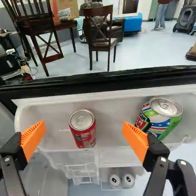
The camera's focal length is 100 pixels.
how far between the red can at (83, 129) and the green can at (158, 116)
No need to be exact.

5 inches.

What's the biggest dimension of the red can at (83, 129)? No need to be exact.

4 inches.

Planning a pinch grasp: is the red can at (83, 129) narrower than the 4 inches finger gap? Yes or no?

Yes.

